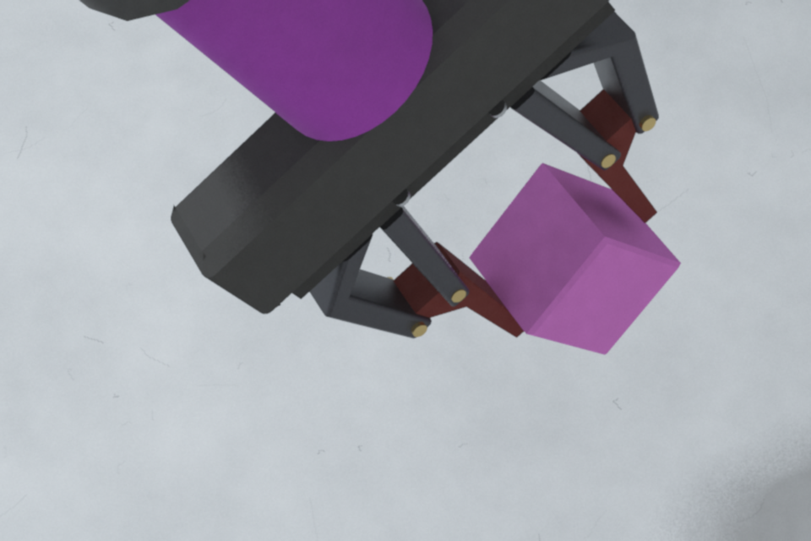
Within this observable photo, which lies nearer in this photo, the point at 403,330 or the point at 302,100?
the point at 302,100

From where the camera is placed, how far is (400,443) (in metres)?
0.665

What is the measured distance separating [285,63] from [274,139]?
1.87 inches

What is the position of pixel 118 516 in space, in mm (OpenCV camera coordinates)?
(-113, 97, 652)

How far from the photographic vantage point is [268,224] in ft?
1.350

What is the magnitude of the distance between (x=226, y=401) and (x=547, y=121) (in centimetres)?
27.6

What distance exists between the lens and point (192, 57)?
0.758m

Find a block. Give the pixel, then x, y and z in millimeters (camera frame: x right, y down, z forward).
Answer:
[573,261], at (48, -3, 479)

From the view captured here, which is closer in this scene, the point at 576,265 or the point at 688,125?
the point at 576,265

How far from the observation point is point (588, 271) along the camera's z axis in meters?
0.477

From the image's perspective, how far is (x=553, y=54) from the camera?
42.7 centimetres

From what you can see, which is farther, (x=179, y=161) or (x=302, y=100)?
(x=179, y=161)

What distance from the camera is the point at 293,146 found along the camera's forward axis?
411 millimetres

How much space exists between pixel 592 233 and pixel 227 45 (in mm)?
150

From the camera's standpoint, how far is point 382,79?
385mm

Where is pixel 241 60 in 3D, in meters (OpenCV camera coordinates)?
(-0.037, -0.047, 0.369)

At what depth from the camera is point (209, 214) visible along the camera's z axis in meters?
0.417

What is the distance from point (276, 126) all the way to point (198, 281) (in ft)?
0.962
